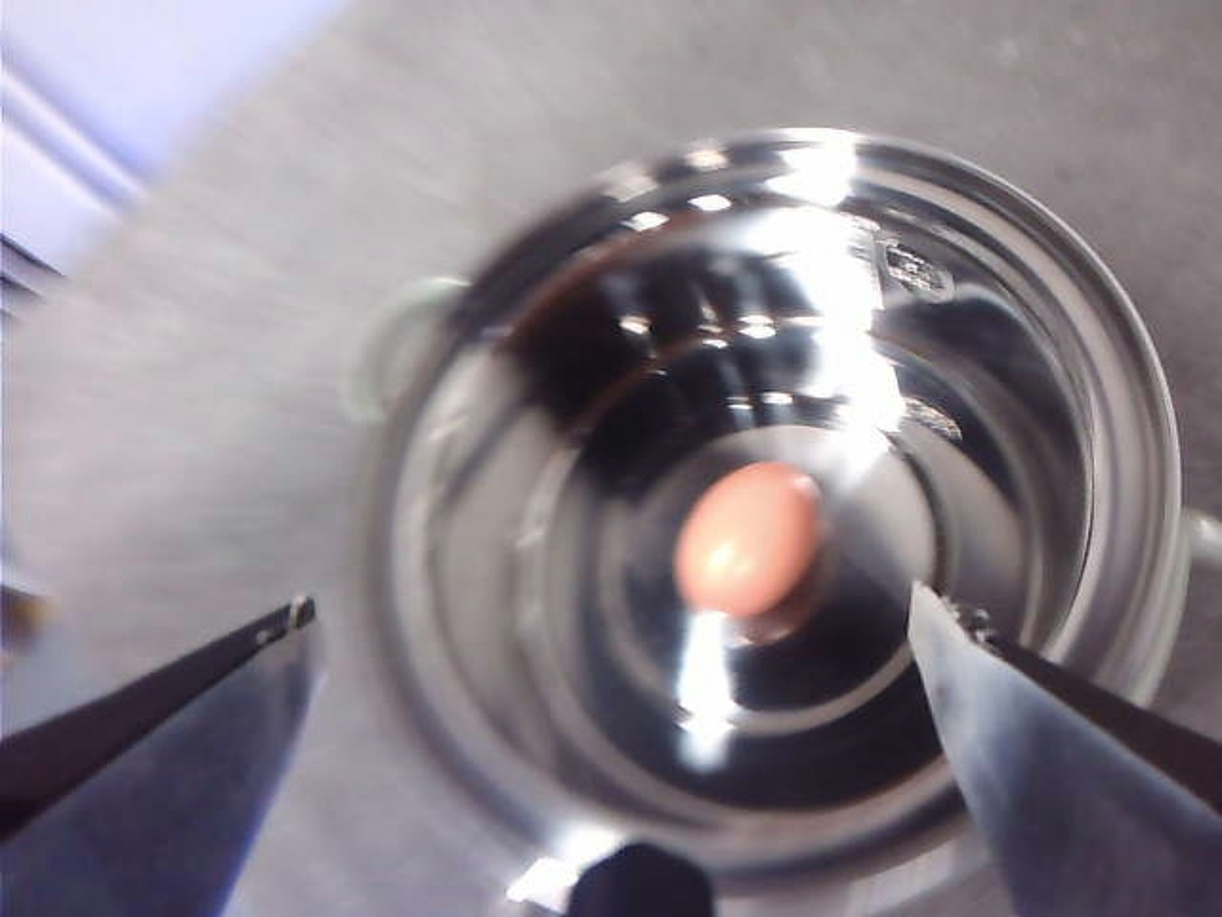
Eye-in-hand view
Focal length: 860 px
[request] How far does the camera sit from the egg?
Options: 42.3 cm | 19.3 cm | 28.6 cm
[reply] 28.6 cm
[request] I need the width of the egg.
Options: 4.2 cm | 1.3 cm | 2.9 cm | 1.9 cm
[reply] 4.2 cm
